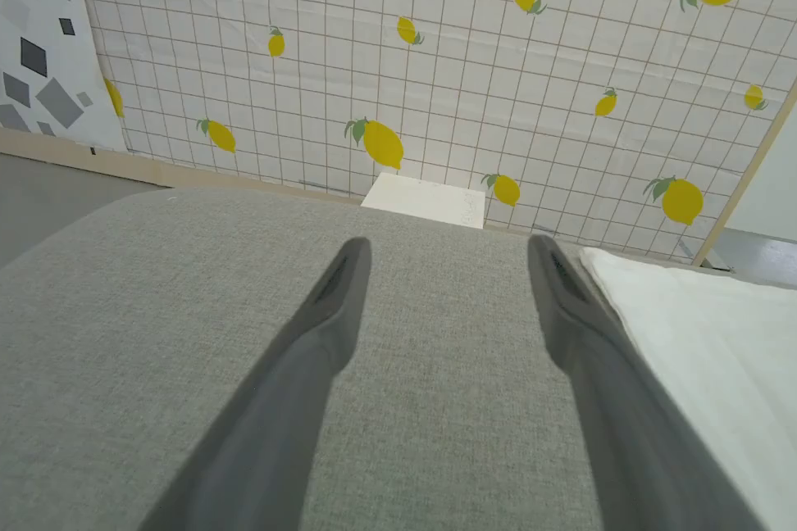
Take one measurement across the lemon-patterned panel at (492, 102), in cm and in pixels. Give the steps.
Real size ≈ 128.5 cm
Edge pixels: (123, 102), (785, 102)
Size in the image = 785 − 123 = 662 px
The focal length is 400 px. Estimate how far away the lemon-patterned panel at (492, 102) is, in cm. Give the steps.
Distance from the camera = focal length × real size ÷ size in the image = 400 × 128.5 ÷ 662 = 77.6 cm
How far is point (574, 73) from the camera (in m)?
0.699
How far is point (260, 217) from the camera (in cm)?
29.3
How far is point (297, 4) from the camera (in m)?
0.701
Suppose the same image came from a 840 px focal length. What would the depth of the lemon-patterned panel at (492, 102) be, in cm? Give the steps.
Distance from the camera = focal length × real size ÷ size in the image = 840 × 128.5 ÷ 662 = 163.1 cm
